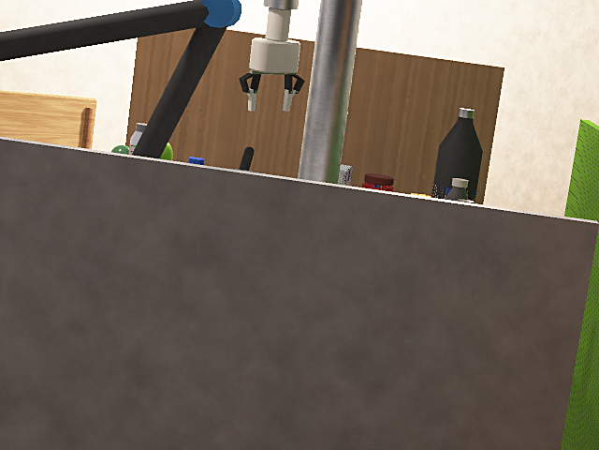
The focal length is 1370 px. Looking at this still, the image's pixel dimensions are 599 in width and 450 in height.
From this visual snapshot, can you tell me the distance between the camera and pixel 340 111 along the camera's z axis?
7.175 ft

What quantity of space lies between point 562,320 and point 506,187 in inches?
182.30

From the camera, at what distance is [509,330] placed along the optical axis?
5.288ft

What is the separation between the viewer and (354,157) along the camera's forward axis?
3.15 meters

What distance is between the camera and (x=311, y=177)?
2.20 metres

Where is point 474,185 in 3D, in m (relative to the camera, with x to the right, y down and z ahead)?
(0.347, -0.079, 2.716)

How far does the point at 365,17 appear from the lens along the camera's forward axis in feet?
18.48

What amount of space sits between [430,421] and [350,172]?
1.22m

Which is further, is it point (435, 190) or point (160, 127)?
point (435, 190)

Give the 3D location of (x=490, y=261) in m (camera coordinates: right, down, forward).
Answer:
(0.224, 0.042, 1.600)

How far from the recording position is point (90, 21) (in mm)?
2189

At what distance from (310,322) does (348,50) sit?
0.68 metres

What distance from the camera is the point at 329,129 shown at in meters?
2.19

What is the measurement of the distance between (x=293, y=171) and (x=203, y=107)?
0.25 meters

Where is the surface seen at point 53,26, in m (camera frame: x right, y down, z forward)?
(-0.391, -0.315, 2.174)

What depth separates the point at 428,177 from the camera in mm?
3143

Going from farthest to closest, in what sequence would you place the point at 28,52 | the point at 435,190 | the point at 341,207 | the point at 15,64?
the point at 15,64 > the point at 435,190 > the point at 28,52 > the point at 341,207

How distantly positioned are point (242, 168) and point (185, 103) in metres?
0.60

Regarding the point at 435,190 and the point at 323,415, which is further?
the point at 435,190

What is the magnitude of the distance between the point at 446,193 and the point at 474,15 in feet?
10.93

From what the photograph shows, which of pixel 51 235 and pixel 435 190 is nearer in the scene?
pixel 51 235

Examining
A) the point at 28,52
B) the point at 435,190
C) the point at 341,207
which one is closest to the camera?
the point at 341,207

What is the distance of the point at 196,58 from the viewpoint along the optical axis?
226.2 cm
